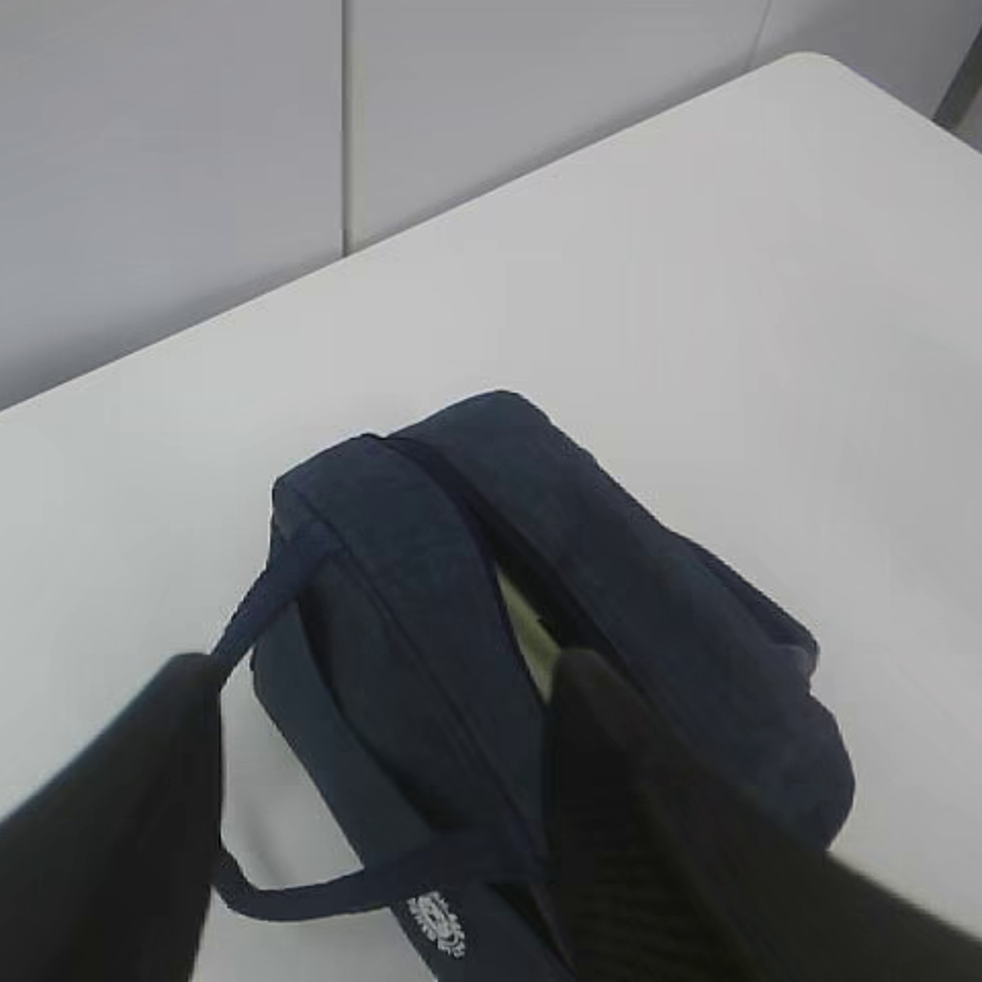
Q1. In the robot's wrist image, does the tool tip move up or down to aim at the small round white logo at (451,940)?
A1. down

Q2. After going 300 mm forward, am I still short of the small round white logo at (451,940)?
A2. no

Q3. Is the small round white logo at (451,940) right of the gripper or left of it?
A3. right

